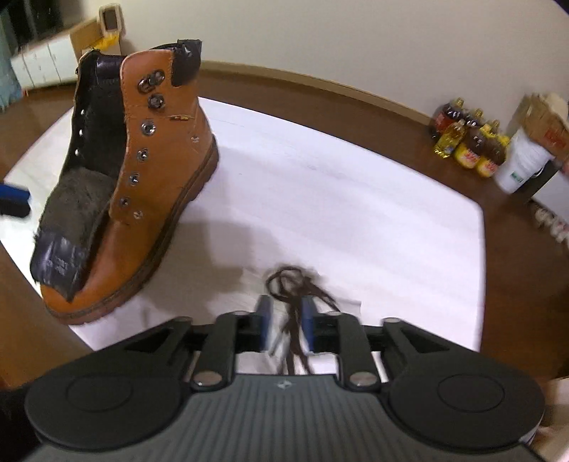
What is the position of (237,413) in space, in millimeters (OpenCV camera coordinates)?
(-10, 34, 45)

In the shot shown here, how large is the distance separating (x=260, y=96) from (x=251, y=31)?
0.465 metres

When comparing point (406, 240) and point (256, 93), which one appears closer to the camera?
point (406, 240)

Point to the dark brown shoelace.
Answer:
(295, 306)

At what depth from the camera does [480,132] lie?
3.609ft

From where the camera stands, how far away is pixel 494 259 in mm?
1025

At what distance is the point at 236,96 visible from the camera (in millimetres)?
1368

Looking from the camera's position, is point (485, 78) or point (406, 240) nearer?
point (406, 240)

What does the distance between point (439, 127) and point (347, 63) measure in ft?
2.227

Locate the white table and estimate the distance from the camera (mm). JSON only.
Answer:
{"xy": [338, 185], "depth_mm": 299}

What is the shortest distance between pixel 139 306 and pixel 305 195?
0.679 ft

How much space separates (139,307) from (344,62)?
165.2 cm

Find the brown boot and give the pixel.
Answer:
[157,171]

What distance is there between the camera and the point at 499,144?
1.081 meters

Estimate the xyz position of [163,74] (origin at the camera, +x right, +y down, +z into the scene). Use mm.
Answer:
(-90, -124, 150)

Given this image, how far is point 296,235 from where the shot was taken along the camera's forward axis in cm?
26.6

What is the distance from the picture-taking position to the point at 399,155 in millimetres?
1254

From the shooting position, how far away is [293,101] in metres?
1.378

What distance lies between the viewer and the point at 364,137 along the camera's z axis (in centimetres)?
128.6

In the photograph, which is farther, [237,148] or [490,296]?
[490,296]
